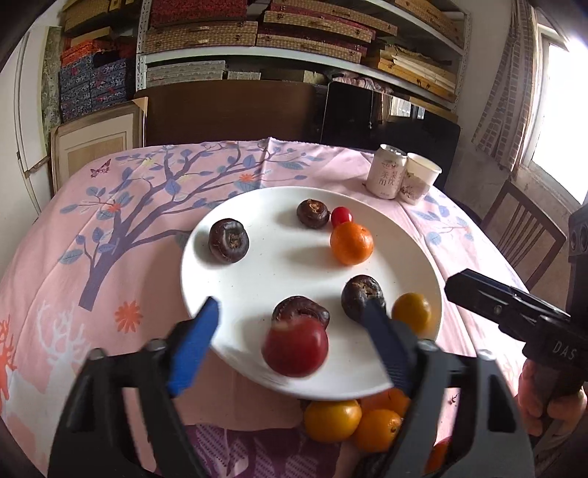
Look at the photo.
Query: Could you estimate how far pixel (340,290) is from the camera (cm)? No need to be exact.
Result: 22
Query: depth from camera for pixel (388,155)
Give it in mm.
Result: 342
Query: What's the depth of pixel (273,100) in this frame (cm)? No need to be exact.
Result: 91
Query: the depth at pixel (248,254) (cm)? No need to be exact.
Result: 23
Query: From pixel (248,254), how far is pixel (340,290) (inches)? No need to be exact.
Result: 4
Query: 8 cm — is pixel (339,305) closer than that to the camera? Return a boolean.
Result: False
